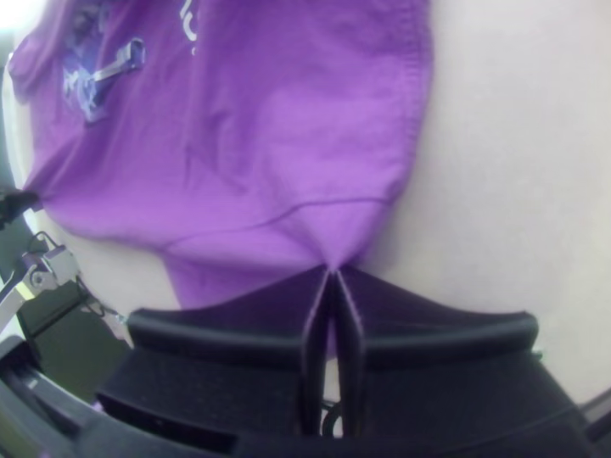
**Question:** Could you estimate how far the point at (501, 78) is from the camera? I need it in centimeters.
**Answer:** Around 9.4 cm.

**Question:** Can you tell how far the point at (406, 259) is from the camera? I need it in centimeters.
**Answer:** Around 15.5 cm.

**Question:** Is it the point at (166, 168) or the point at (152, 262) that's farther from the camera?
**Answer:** The point at (152, 262).

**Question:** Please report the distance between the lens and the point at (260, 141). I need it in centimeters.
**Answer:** Around 13.9 cm.

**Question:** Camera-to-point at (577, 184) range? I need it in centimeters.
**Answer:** Around 9.6 cm.

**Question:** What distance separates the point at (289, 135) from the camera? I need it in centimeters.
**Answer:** Around 13.0 cm.

